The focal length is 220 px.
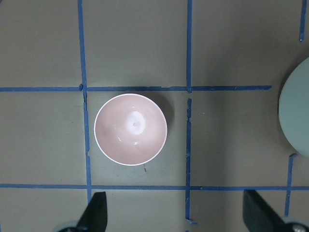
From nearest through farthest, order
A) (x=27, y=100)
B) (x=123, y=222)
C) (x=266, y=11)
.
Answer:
(x=266, y=11), (x=27, y=100), (x=123, y=222)

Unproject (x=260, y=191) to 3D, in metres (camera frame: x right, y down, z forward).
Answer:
(0.252, 0.179, 0.536)

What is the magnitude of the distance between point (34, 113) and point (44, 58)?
12.9cm

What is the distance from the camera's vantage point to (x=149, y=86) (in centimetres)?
51.1

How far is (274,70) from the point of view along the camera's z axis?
496 millimetres

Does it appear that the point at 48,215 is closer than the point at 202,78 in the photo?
No

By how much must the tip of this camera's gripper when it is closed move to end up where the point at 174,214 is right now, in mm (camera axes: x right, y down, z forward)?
(35, 182, 390)

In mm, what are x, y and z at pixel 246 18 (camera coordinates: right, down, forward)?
(195, -213, 483)

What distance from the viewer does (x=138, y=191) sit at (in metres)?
0.546

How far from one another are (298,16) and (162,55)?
0.305m

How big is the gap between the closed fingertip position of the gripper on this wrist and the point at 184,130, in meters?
0.367

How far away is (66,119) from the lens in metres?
0.527

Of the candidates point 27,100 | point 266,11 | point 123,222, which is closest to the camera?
point 266,11

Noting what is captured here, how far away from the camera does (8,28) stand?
50.2cm

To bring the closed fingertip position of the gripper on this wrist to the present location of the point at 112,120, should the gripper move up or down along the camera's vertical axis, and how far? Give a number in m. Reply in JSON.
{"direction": "up", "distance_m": 0.049}

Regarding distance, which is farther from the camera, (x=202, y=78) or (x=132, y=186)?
(x=132, y=186)

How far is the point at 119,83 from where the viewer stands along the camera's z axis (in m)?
0.512

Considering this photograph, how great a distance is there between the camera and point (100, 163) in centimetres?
53.9

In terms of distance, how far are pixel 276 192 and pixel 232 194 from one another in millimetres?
105

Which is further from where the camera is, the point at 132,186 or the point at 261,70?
the point at 132,186

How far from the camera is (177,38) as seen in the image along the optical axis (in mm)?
494

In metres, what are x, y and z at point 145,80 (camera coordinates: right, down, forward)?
(-0.023, -0.084, 0.509)

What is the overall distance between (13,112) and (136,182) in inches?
13.21

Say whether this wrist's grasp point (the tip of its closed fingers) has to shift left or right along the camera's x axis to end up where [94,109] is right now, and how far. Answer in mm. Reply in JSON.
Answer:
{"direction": "left", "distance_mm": 157}

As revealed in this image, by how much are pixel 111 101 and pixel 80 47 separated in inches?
6.06

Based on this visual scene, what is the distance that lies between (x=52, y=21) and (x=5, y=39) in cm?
11.7

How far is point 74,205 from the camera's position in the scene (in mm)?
556
